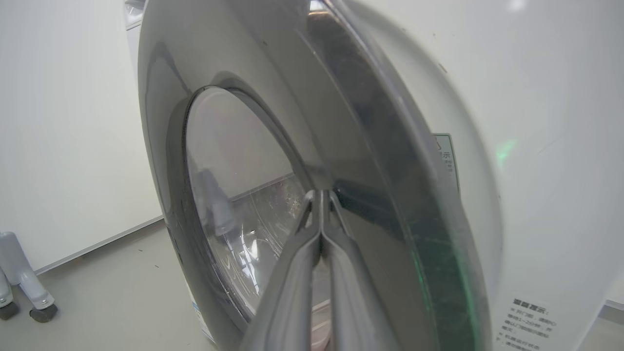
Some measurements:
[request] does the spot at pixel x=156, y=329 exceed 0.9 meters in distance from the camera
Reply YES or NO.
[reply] NO
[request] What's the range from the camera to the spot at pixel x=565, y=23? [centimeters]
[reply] ~10.1 centimeters
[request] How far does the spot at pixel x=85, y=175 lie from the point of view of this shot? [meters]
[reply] ~0.748 meters
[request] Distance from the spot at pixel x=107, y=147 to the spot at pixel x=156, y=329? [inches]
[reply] ~23.8 inches
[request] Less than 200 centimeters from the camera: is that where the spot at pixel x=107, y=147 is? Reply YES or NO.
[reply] YES
